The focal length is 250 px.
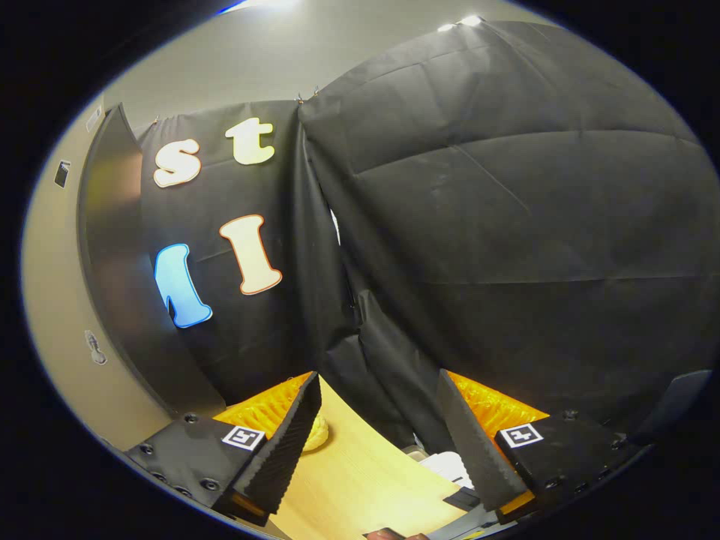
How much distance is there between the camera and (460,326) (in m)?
0.564

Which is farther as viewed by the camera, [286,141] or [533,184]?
[286,141]

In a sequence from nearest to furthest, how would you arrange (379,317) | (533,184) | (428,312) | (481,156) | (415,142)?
(533,184)
(481,156)
(415,142)
(428,312)
(379,317)

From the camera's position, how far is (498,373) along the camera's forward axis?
510mm

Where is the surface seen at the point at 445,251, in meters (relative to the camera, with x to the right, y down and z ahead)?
(0.202, -0.050, 0.542)

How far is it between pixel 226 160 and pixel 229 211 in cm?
24.7

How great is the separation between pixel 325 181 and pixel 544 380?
98.6 centimetres

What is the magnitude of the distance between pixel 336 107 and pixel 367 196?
43.9cm

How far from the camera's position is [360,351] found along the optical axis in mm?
872

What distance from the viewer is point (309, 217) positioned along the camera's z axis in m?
0.873

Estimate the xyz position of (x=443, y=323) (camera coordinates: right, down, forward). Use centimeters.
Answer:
(22.5, 16.4, 60.2)

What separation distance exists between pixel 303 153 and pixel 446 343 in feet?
3.155

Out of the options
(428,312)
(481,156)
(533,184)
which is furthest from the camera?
(428,312)

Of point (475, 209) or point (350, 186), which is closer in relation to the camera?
point (475, 209)

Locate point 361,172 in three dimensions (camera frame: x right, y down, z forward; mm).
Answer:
(2, -327, 651)

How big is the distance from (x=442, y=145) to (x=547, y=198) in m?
0.274

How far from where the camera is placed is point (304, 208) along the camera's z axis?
2.875 ft

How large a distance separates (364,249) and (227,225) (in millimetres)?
492

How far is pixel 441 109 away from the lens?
436 millimetres

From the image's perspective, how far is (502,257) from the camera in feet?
1.457

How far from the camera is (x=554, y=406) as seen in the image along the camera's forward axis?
0.395 m

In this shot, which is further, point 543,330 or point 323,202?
point 323,202

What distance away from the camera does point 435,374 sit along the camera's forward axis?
68.0cm
